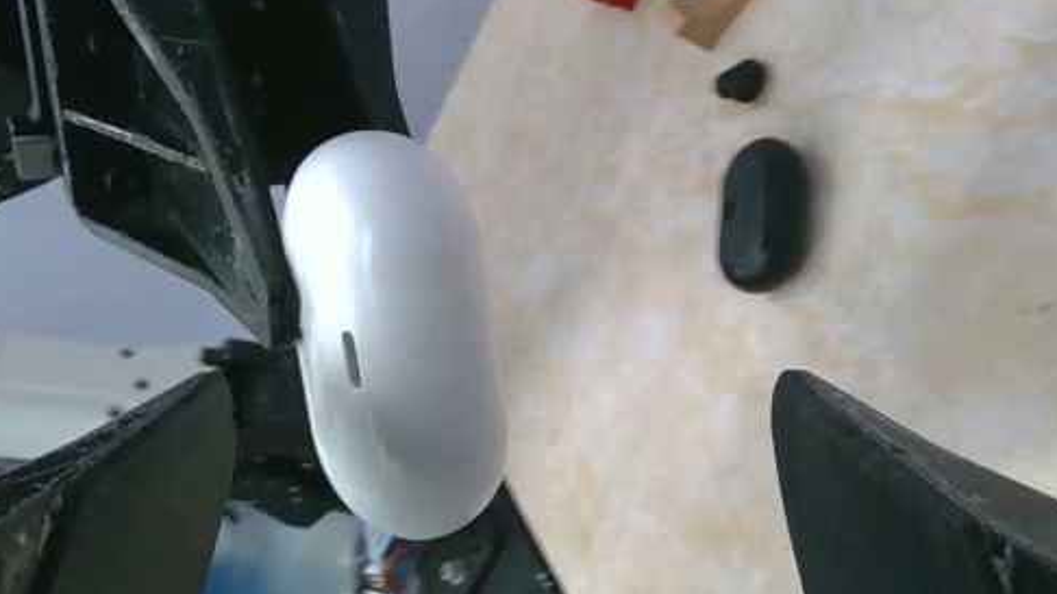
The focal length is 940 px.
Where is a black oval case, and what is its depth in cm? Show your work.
Position in the image: (764, 214)
Edge pixels: (764, 140), (764, 290)
Size in pixels = 290 - 140 = 150 px
Physical size ≈ 6.3 cm
Distance = focal length · physical size / size in pixels = 940 · 6.3 / 150 = 39.5 cm
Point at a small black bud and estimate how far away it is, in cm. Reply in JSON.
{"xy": [742, 79], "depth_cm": 43.3}
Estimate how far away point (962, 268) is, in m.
0.323
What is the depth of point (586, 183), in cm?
54.0
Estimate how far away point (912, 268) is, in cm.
34.0
